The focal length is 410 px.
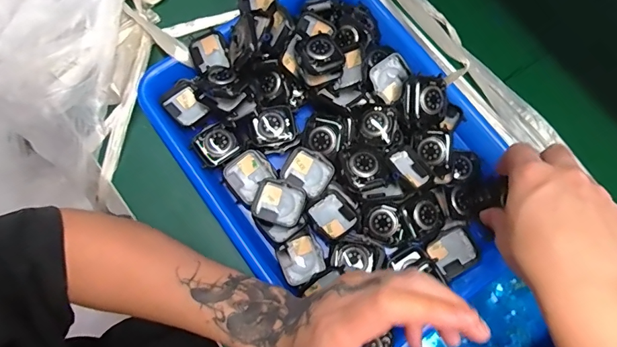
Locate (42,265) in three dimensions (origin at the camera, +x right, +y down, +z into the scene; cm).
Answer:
(-20.5, 7.0, 31.5)

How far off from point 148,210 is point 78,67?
15.5 centimetres

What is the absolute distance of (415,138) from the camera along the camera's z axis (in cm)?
37.7

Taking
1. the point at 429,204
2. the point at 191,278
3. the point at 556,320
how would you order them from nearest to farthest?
the point at 556,320
the point at 191,278
the point at 429,204

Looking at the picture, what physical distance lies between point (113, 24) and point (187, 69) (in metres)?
0.09

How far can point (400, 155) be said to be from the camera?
0.37 meters

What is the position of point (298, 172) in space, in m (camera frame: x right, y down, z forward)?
(-0.009, -0.001, 0.372)

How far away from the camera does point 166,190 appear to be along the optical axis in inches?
15.53

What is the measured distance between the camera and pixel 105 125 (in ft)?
1.27

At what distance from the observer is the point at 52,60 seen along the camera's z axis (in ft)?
1.27

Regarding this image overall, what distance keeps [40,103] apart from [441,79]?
0.37 m

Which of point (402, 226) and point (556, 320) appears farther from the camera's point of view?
point (402, 226)

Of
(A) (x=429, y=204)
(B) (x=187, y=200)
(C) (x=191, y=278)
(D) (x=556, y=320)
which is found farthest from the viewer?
(B) (x=187, y=200)

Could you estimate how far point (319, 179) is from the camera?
36.9 cm

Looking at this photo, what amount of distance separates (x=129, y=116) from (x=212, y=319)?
0.696 feet

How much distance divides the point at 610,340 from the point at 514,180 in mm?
114

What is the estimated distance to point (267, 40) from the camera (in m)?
0.37

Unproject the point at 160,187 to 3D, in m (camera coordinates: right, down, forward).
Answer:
(-0.142, 0.013, 0.393)

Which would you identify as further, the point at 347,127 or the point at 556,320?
the point at 347,127

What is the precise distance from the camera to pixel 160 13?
442 mm

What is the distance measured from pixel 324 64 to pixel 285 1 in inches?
3.84

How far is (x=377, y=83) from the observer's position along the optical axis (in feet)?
1.28

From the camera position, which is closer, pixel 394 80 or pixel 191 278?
pixel 191 278
